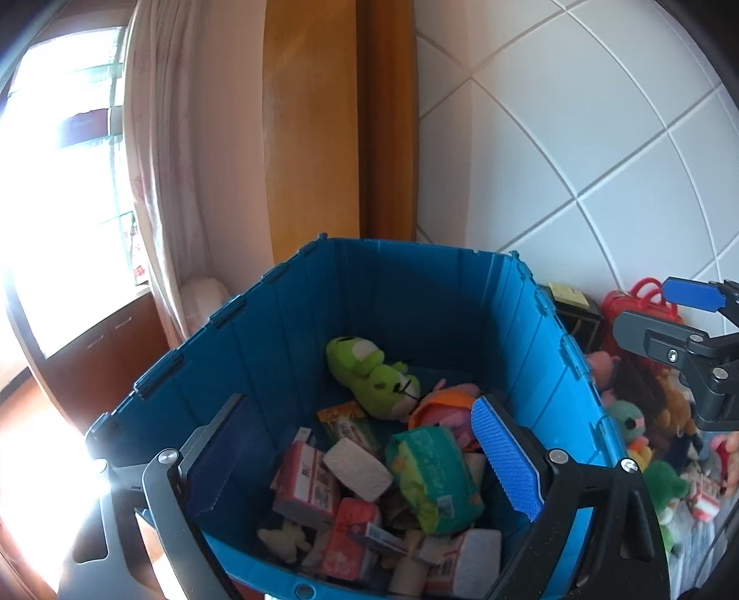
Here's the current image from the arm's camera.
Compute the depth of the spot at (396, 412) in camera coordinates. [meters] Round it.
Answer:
About 0.48 m.
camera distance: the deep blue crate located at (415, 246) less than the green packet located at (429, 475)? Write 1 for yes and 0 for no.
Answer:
0
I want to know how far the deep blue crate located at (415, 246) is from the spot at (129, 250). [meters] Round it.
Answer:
About 1.39 m.
